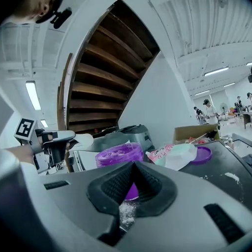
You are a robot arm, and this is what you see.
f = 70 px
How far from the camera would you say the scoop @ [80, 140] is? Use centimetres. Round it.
25 cm
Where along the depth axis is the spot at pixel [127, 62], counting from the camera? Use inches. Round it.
45 in
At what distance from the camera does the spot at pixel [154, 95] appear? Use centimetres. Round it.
135 cm
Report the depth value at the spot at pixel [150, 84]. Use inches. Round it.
53 in
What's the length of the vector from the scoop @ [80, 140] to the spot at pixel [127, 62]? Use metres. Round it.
1.52 m
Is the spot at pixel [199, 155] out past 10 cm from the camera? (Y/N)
Y
